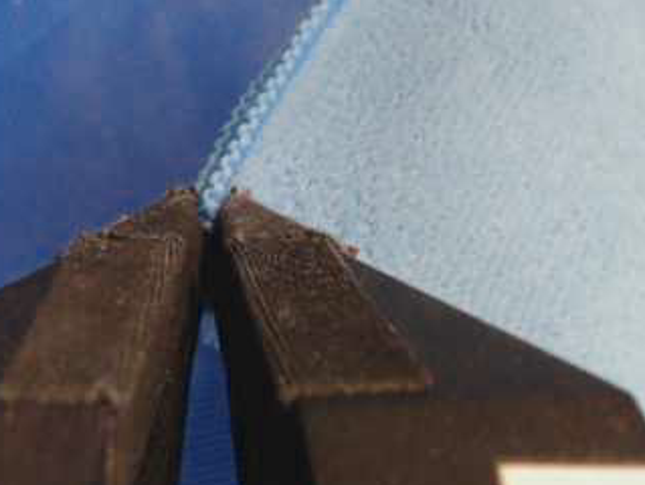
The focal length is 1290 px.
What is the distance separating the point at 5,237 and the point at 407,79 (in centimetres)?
7.6

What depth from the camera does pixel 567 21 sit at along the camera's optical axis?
236 mm

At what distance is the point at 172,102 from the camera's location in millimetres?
236

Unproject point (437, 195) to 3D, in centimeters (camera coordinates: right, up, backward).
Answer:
(2.0, 0.8, -22.3)

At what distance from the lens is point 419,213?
22.1 centimetres

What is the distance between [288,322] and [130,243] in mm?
28

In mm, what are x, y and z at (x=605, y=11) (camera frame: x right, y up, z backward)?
(51, 42, -239)

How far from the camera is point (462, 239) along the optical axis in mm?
223

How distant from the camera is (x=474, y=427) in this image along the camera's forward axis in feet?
0.26

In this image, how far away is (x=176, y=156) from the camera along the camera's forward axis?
23.2 centimetres

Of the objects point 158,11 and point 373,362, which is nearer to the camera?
point 373,362

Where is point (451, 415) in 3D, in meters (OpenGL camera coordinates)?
(0.008, -0.011, -0.081)

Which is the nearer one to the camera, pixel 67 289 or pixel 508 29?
pixel 67 289

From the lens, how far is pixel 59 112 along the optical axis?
234 millimetres

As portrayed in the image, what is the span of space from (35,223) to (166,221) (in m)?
0.09

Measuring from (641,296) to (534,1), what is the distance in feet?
0.18

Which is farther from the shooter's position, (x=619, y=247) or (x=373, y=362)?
(x=619, y=247)

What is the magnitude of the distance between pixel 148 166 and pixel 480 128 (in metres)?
0.06

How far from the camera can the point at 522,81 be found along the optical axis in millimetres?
231

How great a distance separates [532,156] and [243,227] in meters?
0.10

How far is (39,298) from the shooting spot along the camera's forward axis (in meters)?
0.10
